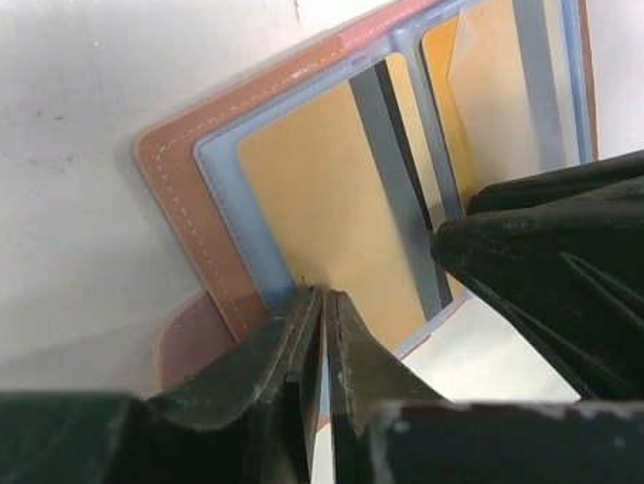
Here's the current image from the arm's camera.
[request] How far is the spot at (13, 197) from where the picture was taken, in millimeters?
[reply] about 110mm
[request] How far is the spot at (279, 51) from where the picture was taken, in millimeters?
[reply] about 134mm
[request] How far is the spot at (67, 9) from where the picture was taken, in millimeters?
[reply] about 107mm
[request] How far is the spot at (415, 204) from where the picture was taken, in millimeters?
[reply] about 166mm
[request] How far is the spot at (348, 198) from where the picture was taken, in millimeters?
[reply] about 149mm
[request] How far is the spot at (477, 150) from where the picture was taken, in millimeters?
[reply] about 178mm
